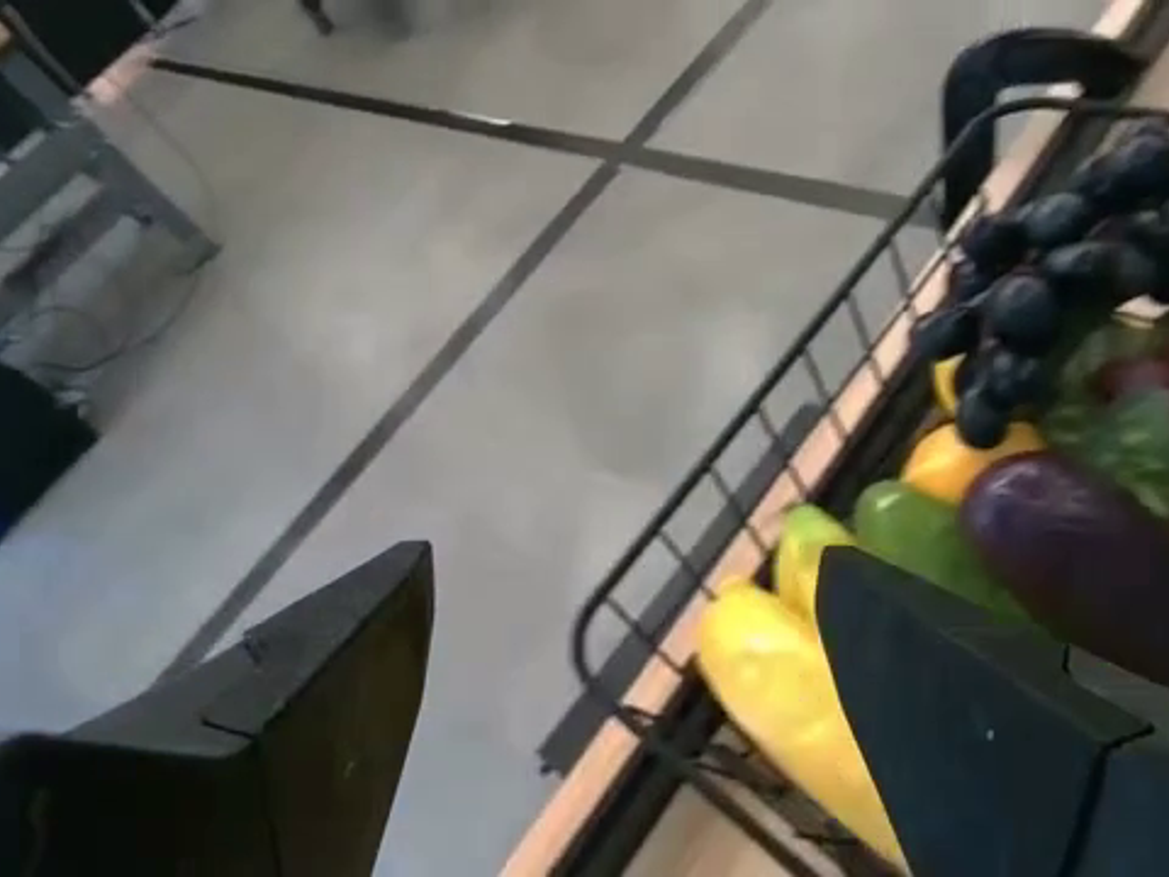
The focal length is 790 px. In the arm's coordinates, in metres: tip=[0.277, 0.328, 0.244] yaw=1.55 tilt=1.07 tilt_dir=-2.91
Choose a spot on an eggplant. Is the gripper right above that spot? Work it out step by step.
Eggplant: pixel (1126, 549)
Spot straight below the gripper: (816, 800)
Gap right in the picture ~ 0.087 m
Gap up in the picture ~ 0.048 m
Picture right, in the arm's axes = (cos(yaw), sin(yaw)) = (cos(1.55), sin(1.55)) = (0.021, 1.000)
Picture up, in the arm's axes = (-sin(yaw), cos(yaw)) = (-1.000, 0.021)
Move = gap right * picture right + gap up * picture up = 0.087 * (0.021, 1.000) + 0.048 * (-1.000, 0.021) = (-0.046, 0.088) m
New position = tip + move = (0.277, 0.328) + (-0.046, 0.088) = (0.231, 0.416) m
Distance to move = sqrt((-0.046)**2 + 0.088**2) = 0.099 m
Lined up (within 0.02 m)? 0.099 >= 0.02, so no
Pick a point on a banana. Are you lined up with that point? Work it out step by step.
Banana: pixel (785, 695)
Spot straight below the gripper: (816, 800)
Gap right in the picture ~ -0.003 m
Gap up in the picture ~ 0.025 m
Picture right, in the arm's axes = (cos(yaw), sin(yaw)) = (cos(1.55), sin(1.55)) = (0.021, 1.000)
Picture up, in the arm's axes = (-sin(yaw), cos(yaw)) = (-1.000, 0.021)
Move = gap right * picture right + gap up * picture up = -0.003 * (0.021, 1.000) + 0.025 * (-1.000, 0.021) = (-0.025, -0.002) m
New position = tip + move = (0.277, 0.328) + (-0.025, -0.002) = (0.252, 0.326) m
Distance to move = sqrt((-0.025)**2 + (-0.002)**2) = 0.025 m
Lined up (within 0.02 m)? 0.025 >= 0.02, so no
